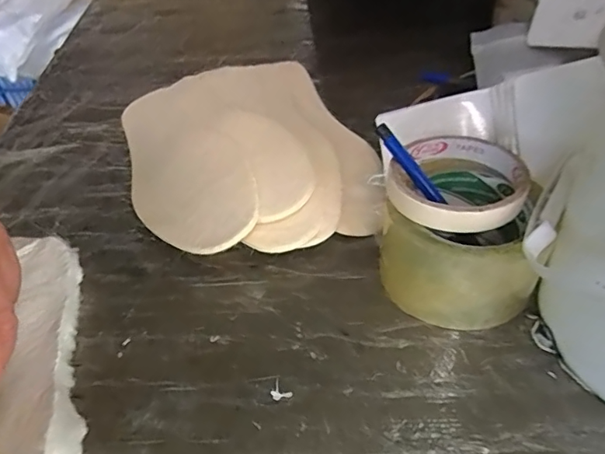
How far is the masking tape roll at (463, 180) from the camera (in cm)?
31.4
